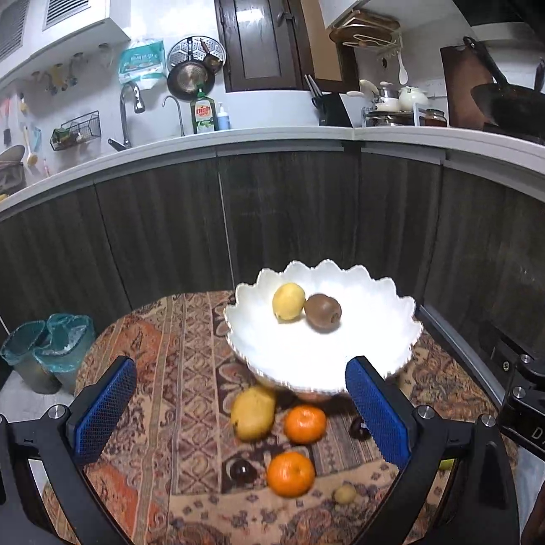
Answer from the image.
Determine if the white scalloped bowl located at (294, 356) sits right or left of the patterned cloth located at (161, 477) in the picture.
right

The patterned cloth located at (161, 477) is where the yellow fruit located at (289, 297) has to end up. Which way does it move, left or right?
left

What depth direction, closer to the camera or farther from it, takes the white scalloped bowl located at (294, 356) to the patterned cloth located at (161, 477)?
closer

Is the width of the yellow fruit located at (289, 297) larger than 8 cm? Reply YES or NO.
NO

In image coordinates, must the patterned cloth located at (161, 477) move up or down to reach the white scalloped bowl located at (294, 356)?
up

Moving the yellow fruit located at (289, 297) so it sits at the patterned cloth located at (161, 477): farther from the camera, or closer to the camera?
closer

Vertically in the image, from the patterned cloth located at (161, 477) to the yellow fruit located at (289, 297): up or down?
up

